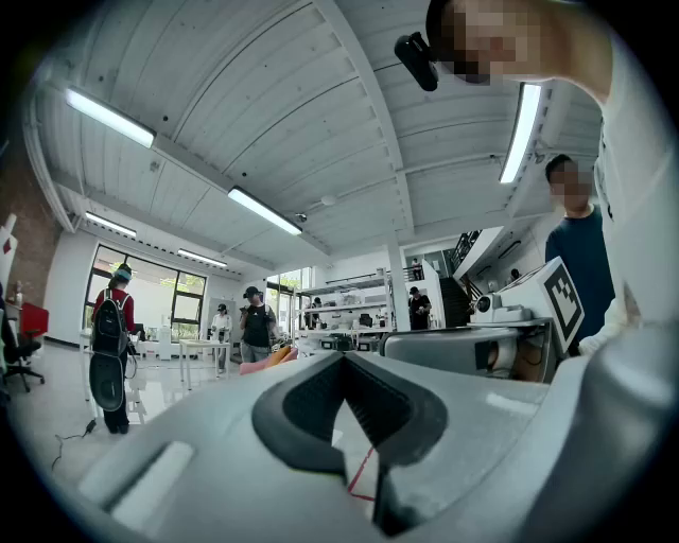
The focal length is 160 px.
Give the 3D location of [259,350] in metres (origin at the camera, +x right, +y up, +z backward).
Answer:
(-1.095, -1.051, -1.890)

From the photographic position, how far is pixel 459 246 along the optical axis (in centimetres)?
608.5

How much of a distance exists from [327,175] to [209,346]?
3.21 m

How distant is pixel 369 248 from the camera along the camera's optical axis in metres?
3.36

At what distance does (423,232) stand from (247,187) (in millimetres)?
3109

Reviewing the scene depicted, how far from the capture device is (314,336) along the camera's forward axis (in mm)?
3086

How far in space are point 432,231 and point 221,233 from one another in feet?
14.01

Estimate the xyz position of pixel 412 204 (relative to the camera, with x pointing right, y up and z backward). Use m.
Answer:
(1.165, 1.122, -2.383)

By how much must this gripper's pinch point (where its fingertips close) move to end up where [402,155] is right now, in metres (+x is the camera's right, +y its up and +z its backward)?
(0.709, 1.421, -1.445)

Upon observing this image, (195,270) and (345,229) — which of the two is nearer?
(345,229)

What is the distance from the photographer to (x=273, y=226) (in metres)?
2.82

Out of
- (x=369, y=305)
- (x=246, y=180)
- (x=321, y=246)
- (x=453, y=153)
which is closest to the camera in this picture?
(x=453, y=153)

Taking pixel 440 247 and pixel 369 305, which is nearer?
pixel 369 305

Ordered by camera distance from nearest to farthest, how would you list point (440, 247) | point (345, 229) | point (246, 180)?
point (246, 180), point (345, 229), point (440, 247)

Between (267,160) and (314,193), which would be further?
(314,193)

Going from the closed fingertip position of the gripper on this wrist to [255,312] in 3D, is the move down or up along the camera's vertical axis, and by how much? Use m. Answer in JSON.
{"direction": "down", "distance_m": 0.516}

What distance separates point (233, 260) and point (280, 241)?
2041 millimetres

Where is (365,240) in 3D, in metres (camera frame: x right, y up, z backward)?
(0.535, 0.707, -3.440)

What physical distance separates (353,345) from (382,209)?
7.829 feet

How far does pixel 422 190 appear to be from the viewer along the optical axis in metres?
2.08

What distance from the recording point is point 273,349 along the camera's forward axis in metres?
1.86

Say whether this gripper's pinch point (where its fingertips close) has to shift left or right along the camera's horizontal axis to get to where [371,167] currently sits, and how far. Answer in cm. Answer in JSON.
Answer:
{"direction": "right", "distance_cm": 36.8}

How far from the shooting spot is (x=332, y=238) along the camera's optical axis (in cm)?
336.6

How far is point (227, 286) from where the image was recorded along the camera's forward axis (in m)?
4.93

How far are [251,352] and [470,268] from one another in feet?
22.37

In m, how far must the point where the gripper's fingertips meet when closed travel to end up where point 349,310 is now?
2.92

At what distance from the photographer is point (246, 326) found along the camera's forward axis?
6.602ft
